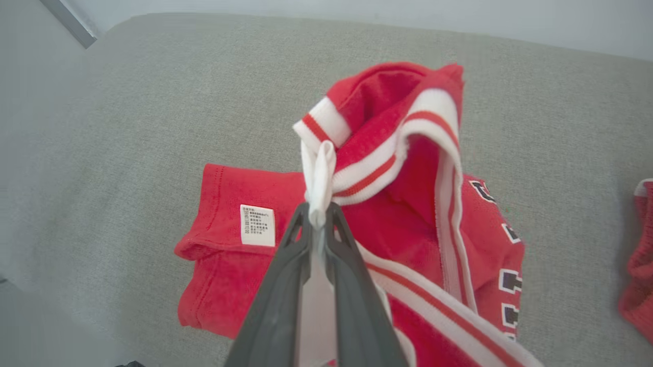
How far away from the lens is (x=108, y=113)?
12.41 inches

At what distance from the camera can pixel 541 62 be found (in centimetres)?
28.5

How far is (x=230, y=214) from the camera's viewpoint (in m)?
0.216

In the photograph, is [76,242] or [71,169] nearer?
[76,242]

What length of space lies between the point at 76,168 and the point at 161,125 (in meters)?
0.116

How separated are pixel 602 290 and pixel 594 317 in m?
0.021

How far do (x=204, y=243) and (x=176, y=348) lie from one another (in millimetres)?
98

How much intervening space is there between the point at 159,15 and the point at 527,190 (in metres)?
0.629

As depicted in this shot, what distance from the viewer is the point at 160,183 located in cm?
25.6

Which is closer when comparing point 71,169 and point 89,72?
point 71,169

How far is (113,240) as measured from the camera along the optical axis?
0.800 feet

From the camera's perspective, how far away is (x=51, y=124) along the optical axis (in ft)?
1.087

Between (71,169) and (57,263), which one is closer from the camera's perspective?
(57,263)

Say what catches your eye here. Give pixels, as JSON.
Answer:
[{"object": "garment", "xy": [408, 213]}]

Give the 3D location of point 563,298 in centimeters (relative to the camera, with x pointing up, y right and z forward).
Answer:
(-8.4, 17.3, 17.3)

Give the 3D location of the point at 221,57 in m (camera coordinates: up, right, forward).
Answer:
(0.170, -0.142, 0.337)

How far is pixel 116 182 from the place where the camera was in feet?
0.874

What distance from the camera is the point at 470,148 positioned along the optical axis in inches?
9.03
